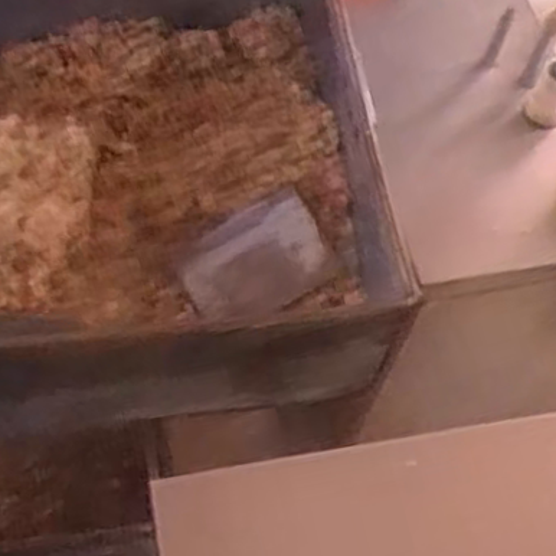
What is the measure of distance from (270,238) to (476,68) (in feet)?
1.499

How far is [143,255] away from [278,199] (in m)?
0.142

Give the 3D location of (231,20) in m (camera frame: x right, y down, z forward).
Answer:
(-0.051, -0.280, 1.018)

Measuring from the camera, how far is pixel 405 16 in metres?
1.354

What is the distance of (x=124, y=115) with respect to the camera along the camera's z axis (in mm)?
984

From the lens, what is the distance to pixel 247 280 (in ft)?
2.887

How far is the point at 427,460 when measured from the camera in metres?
0.627

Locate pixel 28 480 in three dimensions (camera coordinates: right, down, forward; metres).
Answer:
(-0.243, 0.197, 0.916)

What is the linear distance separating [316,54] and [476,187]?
0.253m

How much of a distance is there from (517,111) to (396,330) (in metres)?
0.499

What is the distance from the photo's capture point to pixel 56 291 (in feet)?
2.567

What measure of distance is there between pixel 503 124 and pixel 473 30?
0.238m

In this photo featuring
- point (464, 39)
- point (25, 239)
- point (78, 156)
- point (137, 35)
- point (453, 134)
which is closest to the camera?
point (25, 239)

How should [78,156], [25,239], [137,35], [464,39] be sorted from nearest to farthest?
[25,239]
[78,156]
[137,35]
[464,39]

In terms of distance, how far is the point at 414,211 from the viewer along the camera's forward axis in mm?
1102

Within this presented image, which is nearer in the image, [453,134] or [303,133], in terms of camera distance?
[303,133]

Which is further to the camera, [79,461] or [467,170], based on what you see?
[467,170]

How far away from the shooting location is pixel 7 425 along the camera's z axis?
2.664 feet

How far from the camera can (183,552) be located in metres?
0.587

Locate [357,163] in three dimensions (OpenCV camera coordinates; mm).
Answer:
(77, -111, 909)

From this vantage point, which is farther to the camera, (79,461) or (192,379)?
(79,461)

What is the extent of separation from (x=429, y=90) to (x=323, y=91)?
0.727ft

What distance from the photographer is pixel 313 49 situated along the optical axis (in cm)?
102.1
